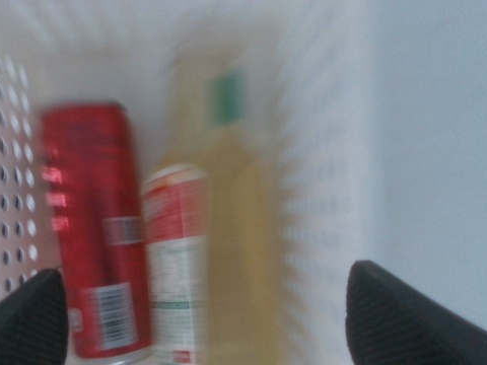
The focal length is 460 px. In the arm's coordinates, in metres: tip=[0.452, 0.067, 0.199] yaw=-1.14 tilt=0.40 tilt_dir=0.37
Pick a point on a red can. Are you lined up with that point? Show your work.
Red can: at (89, 171)
Where the gripper would land: (194, 251)
Gap right in the picture ~ -0.056 m
Gap up in the picture ~ 0.044 m
Picture right, in the arm's axes = (cos(yaw), sin(yaw)) = (cos(-1.14), sin(-1.14)) = (0.418, -0.909)
Picture up, in the arm's axes = (-sin(yaw), cos(yaw)) = (0.909, 0.418)
Move = gap right * picture right + gap up * picture up = -0.056 * (0.418, -0.909) + 0.044 * (0.909, 0.418) = (0.017, 0.069) m
Goal = tip + move = (0.452, 0.067) + (0.017, 0.069) = (0.469, 0.136) m
Length of the move = sqrt(0.017**2 + 0.069**2) = 0.071 m
Lined up (within 0.02 m)? 0.071 >= 0.02, so no
